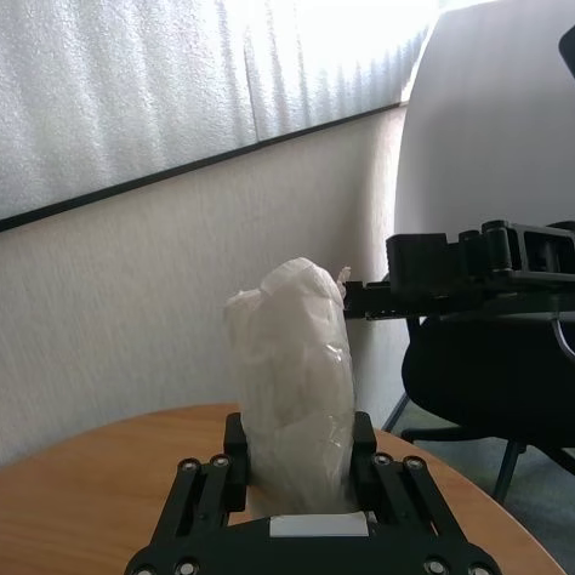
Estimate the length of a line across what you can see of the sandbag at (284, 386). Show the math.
Physical span ≈ 3.8 cm
Edges: (239, 388), (353, 383)
Apparent span = sqrt((353 - 239)^2 + (388 - 383)^2) = 114 px
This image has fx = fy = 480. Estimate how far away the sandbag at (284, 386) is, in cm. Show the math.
Depth = focal length * physical span / apparent span = 480 * 3.8 / 114 = 16.0 cm
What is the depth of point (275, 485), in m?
0.149
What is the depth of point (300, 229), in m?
0.984
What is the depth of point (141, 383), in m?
0.668
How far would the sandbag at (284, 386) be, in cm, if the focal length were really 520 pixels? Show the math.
Depth = focal length * physical span / apparent span = 520 * 3.8 / 114 = 17.3 cm
